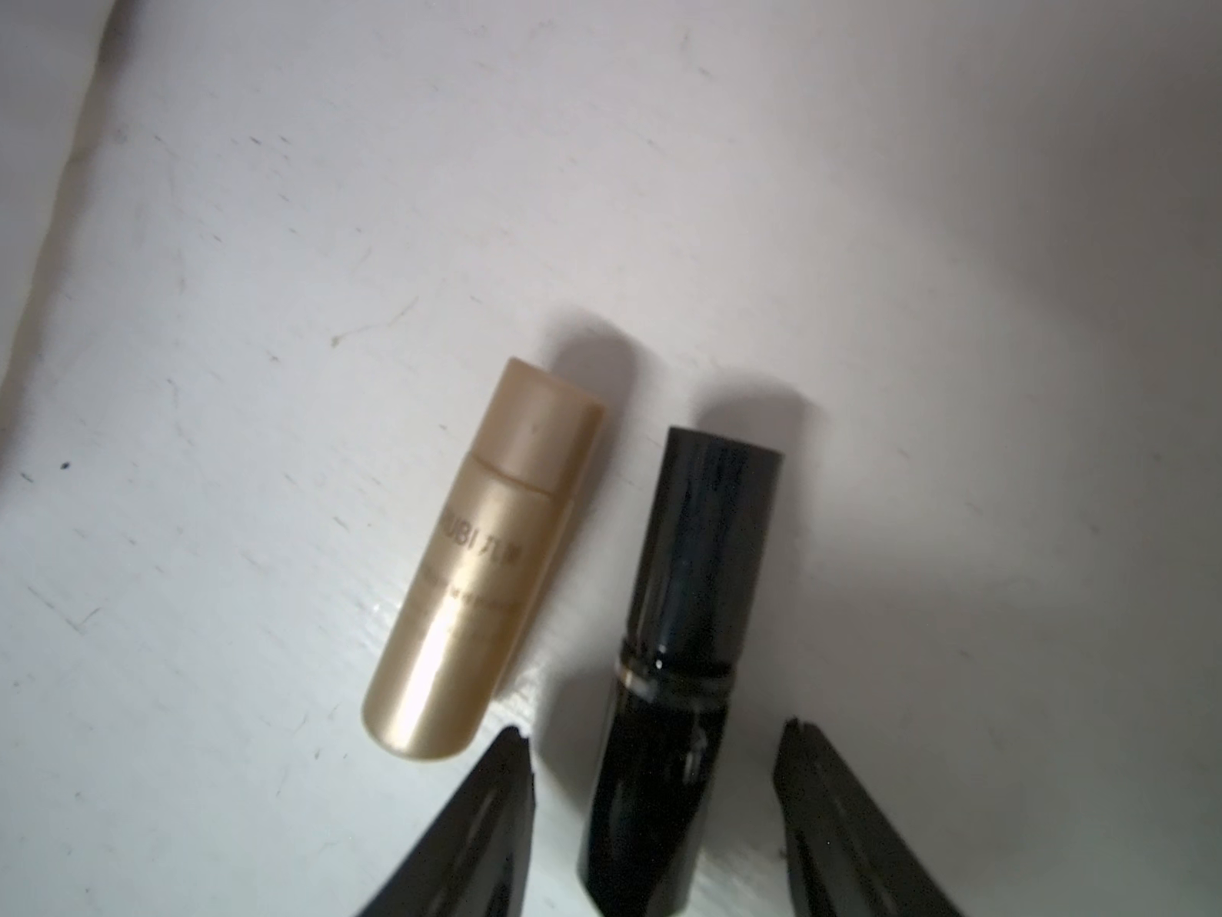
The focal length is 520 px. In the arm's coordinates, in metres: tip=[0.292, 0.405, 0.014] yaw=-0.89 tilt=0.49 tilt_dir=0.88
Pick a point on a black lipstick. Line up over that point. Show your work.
Black lipstick: at (720, 475)
Going straight down, the gripper lands at: (656, 751)
Error right in the image ≈ 0.011 m
Error up in the image ≈ 0.048 m
Image right, in the arm's axes = (cos(yaw), sin(yaw)) = (cos(-0.89), sin(-0.89)) = (0.629, -0.777)
Image up, in the arm's axes = (-sin(yaw), cos(yaw)) = (0.777, 0.629)
Move = error right × image right + error up × image up = 0.011 × (0.629, -0.777) + 0.048 × (0.777, 0.629) = (0.044, 0.022) m
Goal = tip + move = (0.292, 0.405) + (0.044, 0.022) = (0.336, 0.427) m
Length of the move = √(0.044² + 0.022²) = 0.049 m
Lined up before the move (within 0.02 m)? 0.049 ≥ 0.02, so no
